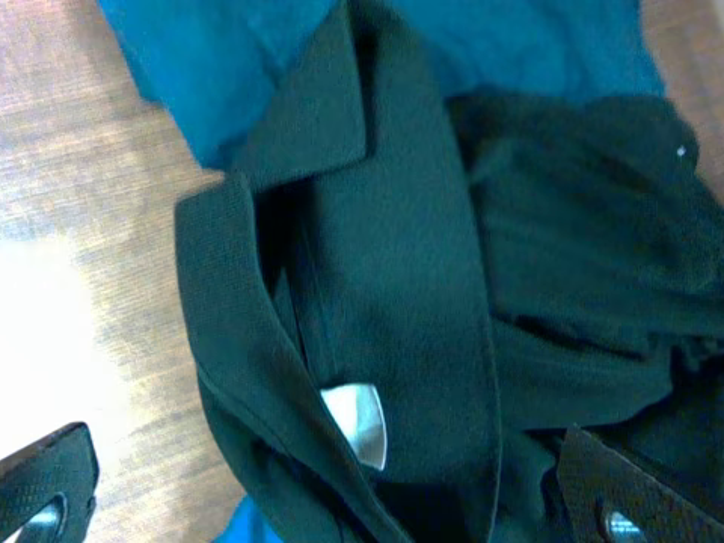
If a hand at the photo's centre retreats from the dark garment near [475, 254], does it go right or left? Answer: Left
If you faced the camera, which of your ears, right or left, would be farther from the dark garment near [475, 254]? Answer: Right
